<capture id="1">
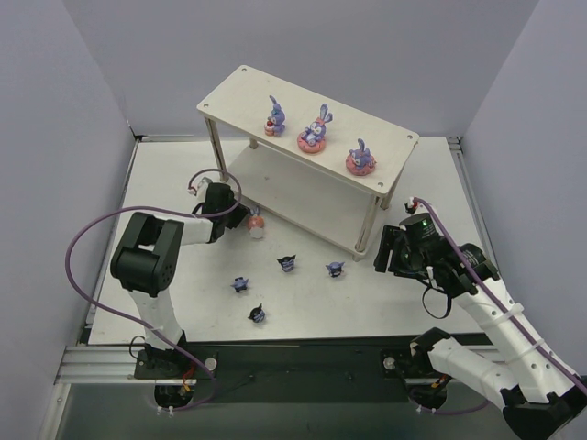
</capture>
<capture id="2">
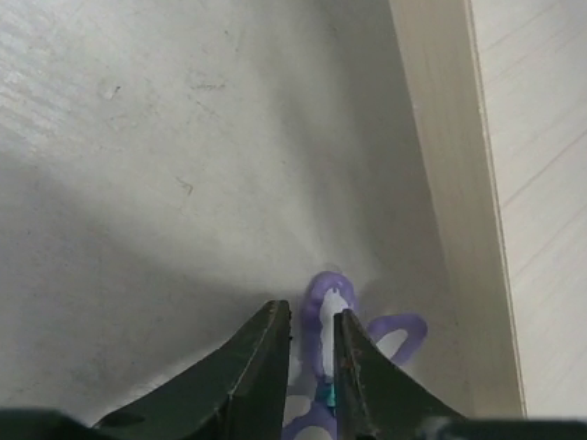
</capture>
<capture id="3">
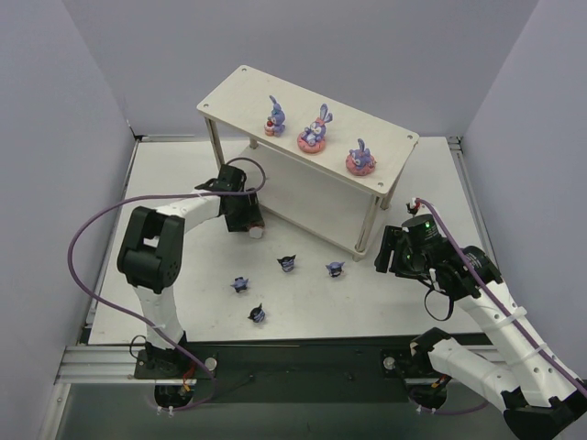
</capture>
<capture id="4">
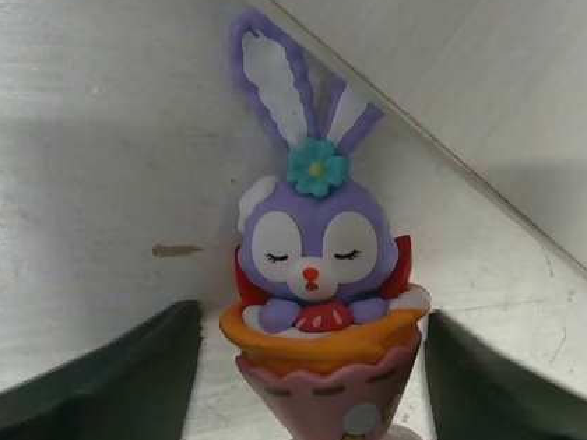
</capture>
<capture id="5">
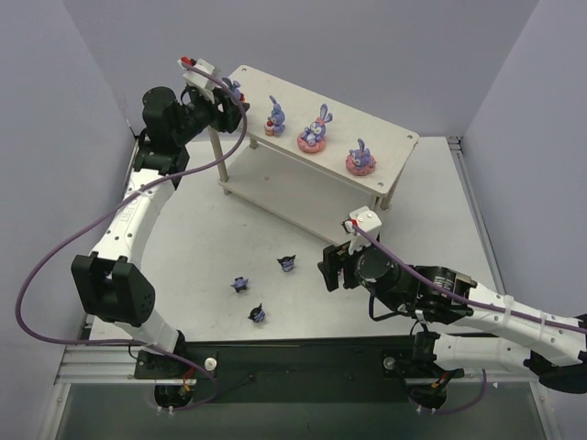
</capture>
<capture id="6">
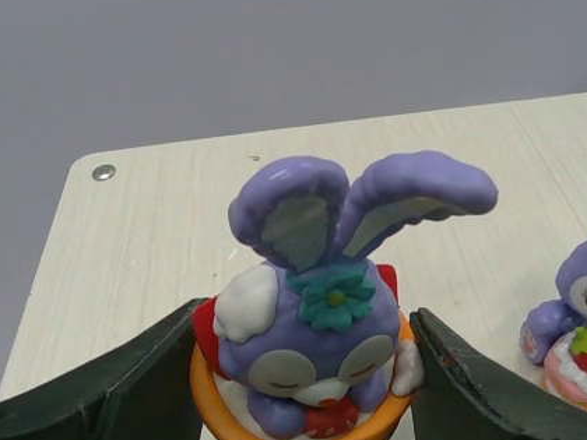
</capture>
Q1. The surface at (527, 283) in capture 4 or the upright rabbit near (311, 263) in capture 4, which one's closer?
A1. the upright rabbit near (311, 263) in capture 4

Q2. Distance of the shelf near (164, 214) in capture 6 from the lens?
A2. 264 mm

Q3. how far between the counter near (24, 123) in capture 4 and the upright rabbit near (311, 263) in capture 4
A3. 68 mm

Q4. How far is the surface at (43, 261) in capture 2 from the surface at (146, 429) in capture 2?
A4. 60 mm

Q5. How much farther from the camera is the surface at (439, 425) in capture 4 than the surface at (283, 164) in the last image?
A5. 46 mm

